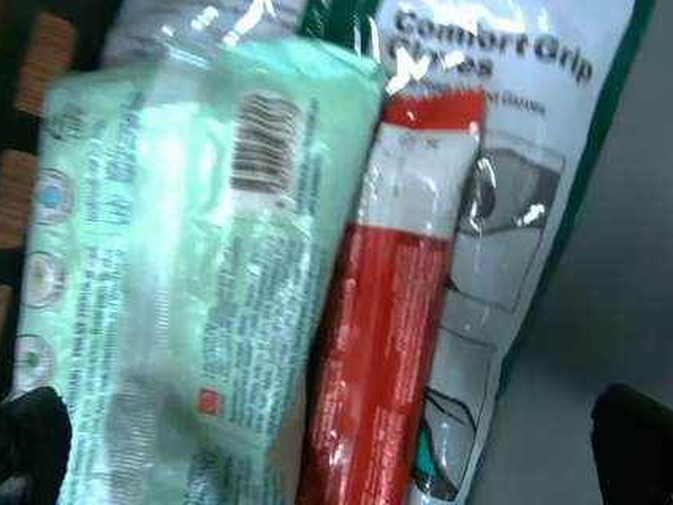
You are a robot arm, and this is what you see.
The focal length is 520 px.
The left/right gap between the gripper fingers and the package at x=387, y=293 measures 13mm right.
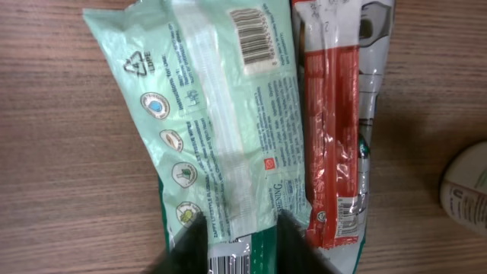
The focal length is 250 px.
The left/right gap between the gripper fingers and the package at x=200, y=53 measures 17mm left.
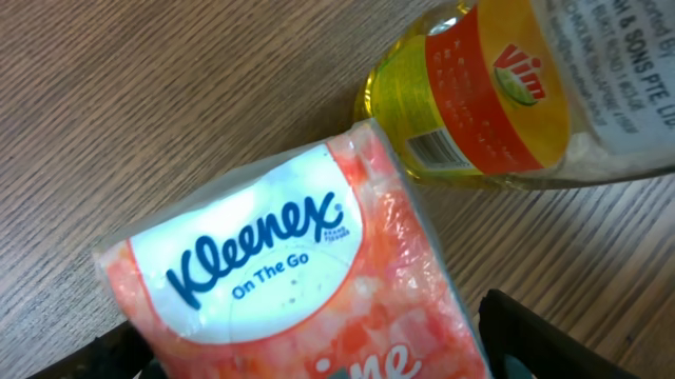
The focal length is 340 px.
The left/right gap between the gripper fingers and the barcode measures 34mm right.
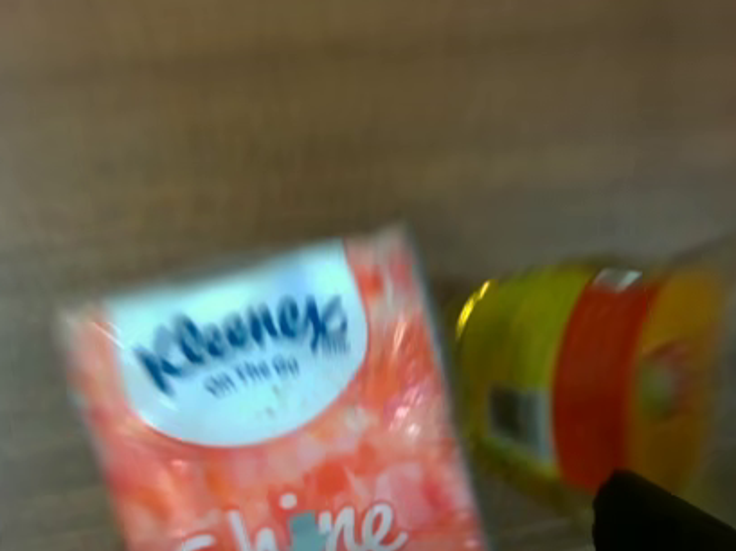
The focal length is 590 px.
The left/right gap between the gripper fingers and the package at x=258, y=373 measures 5mm left.
